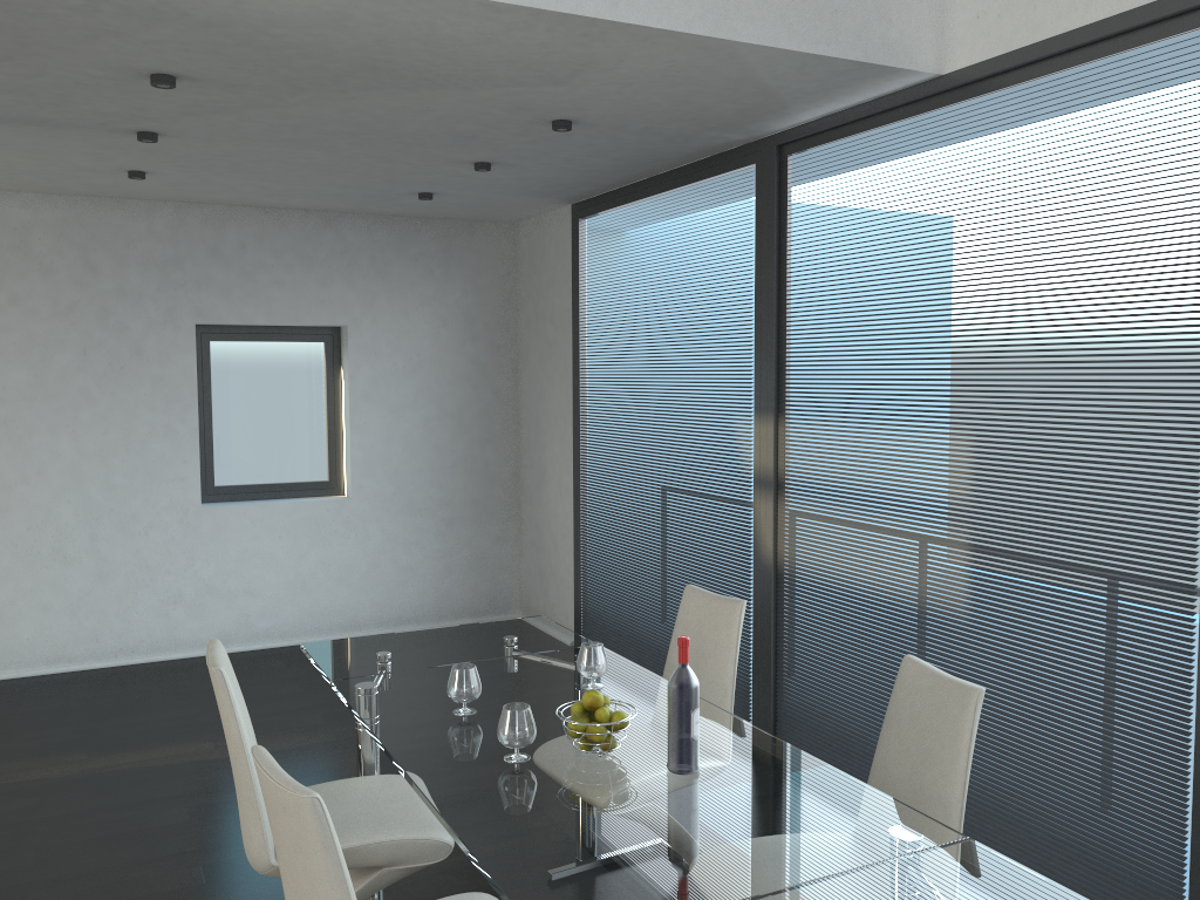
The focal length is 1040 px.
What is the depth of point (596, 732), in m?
2.56
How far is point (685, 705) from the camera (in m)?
2.46
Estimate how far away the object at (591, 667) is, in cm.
317.4
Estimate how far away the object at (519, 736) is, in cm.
258.6
